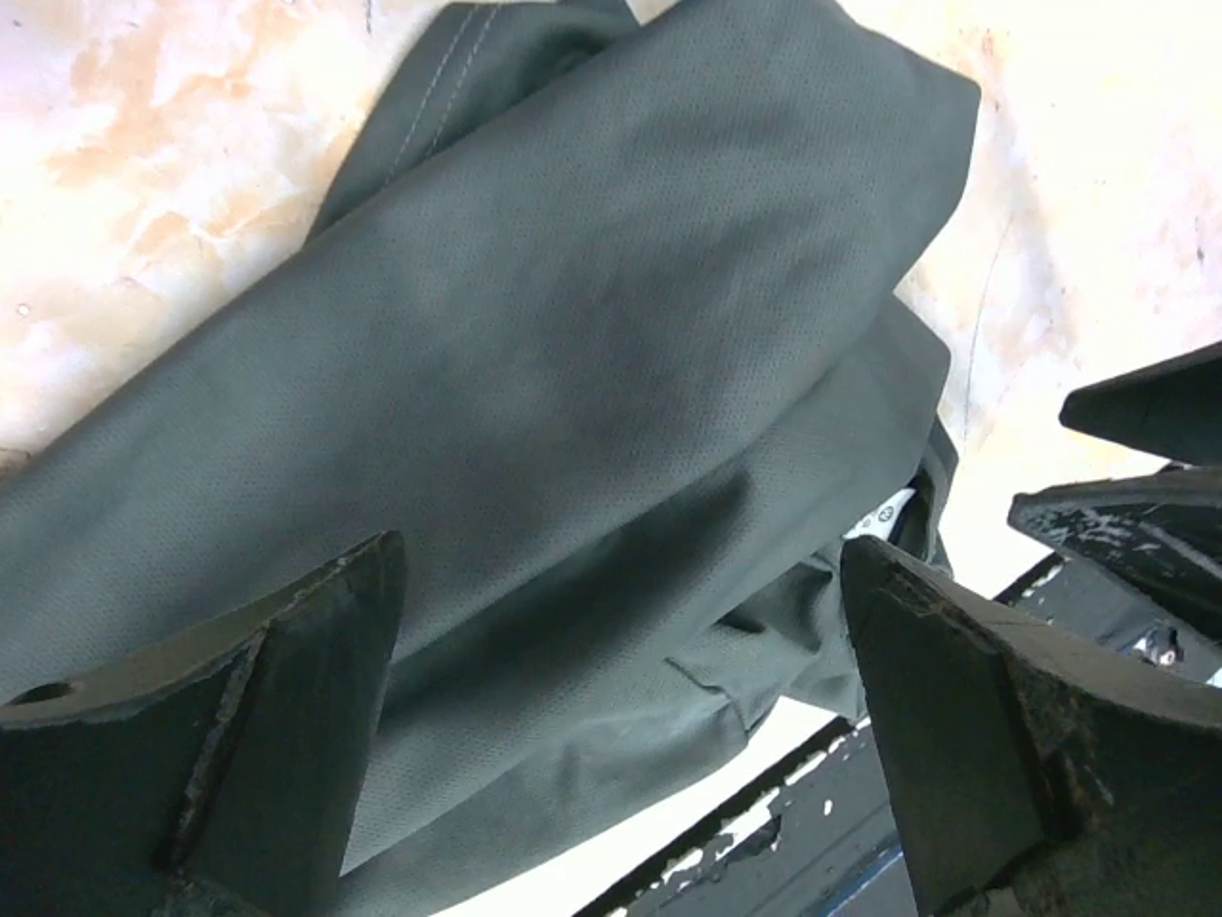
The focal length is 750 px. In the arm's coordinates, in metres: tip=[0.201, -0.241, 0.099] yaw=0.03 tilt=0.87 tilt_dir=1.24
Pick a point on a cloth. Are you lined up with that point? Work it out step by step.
Cloth: pixel (587, 342)
Going straight down, the gripper lands at: (583, 534)
Error right in the image ≈ 0.005 m
Error up in the image ≈ 0.046 m
Image right, in the arm's axes = (cos(yaw), sin(yaw)) = (cos(0.03), sin(0.03)) = (1.000, 0.030)
Image up, in the arm's axes = (-sin(yaw), cos(yaw)) = (-0.030, 1.000)
Move = error right × image right + error up × image up = 0.005 × (1.000, 0.030) + 0.046 × (-0.030, 1.000) = (0.004, 0.046) m
New position = tip + move = (0.201, -0.241) + (0.004, 0.046) = (0.205, -0.195) m
Distance to move = √(0.004² + 0.046²) = 0.046 m
Lined up (within 0.02 m)? 0.046 ≥ 0.02, so no
